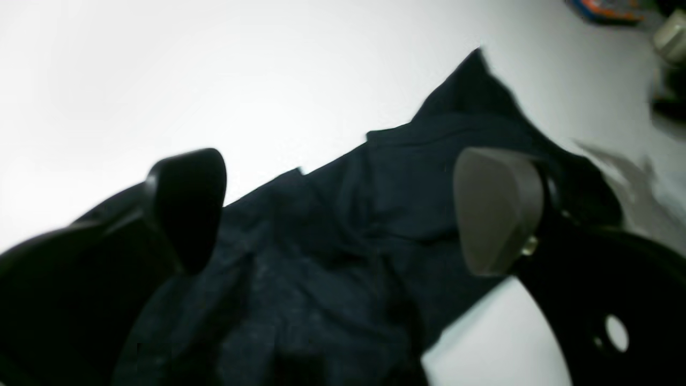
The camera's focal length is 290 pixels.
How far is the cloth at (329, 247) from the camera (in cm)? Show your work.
True size ~ 19.2 cm
Edge pixels: (272, 181), (422, 353)
Size in pixels = sqrt((422 - 272)**2 + (353 - 181)**2) = 228 px
Depth = focal length * true size / size in pixels = 290 * 19.2 / 228 = 24.4 cm
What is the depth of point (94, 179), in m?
0.244
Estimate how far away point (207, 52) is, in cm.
32.3
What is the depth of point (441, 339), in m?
0.242
